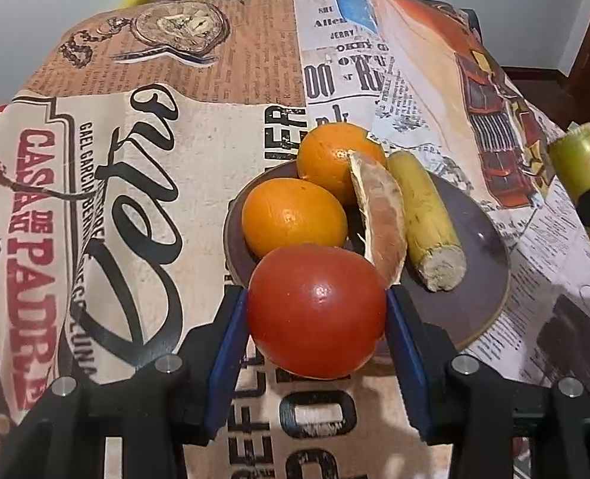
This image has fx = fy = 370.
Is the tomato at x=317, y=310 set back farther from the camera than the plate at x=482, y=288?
Nope.
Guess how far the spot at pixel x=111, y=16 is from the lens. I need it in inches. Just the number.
14
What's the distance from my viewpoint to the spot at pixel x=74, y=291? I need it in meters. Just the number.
0.20
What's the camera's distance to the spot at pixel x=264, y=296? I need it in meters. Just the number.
0.11
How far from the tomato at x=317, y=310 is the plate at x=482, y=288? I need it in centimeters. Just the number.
15
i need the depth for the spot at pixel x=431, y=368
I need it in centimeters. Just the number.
8
